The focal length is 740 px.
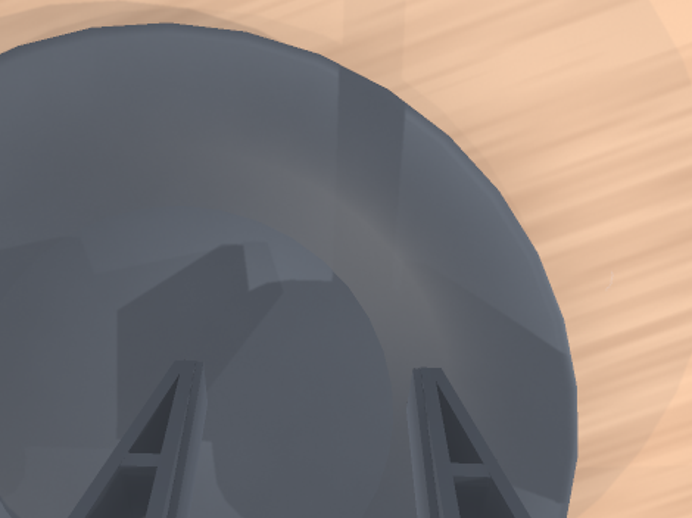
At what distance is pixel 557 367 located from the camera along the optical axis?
0.603 ft

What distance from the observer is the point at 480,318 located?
0.19m

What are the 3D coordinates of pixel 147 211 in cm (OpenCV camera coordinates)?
(-5.2, -1.3, 19.3)

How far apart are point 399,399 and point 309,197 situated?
6.1 cm

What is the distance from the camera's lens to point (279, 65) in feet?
0.56

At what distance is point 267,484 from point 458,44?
13.0 centimetres

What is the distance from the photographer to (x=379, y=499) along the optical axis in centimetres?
20.8

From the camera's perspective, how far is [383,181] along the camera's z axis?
0.598 feet

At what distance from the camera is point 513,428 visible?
0.630 feet

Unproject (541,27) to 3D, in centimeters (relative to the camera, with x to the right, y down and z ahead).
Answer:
(5.0, -6.0, 19.4)

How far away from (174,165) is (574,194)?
10.6cm

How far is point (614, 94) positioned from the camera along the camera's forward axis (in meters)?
0.20

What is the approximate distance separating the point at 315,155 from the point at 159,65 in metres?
0.04

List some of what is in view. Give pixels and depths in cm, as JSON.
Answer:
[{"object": "plate", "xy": [145, 258], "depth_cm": 19.5}]

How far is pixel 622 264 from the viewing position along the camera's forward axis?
0.20 m
